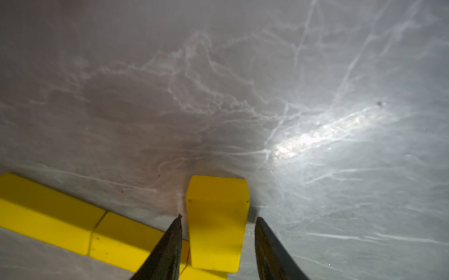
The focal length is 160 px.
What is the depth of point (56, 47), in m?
0.062
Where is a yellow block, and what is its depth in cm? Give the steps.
Position in the image: (217, 225)
Endpoints: (187, 221), (245, 226)
Size in the image = √((245 - 187)² + (226 - 221)²) = 58 px
True size ≈ 3.1 cm
Depth = focal length × true size / size in the image = 160 × 3.1 / 58 = 8.6 cm
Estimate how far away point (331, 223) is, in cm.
9.5
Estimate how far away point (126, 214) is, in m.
0.105
